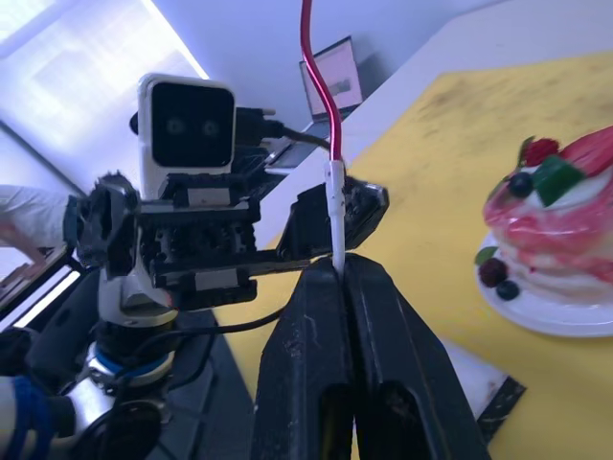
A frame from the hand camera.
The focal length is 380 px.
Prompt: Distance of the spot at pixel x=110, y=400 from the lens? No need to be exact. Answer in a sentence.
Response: That's 12 in.

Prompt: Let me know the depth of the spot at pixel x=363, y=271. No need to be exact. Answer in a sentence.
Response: It's roughly 3 in from the lens.

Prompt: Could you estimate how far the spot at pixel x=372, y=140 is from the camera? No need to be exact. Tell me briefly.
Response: 24 in.

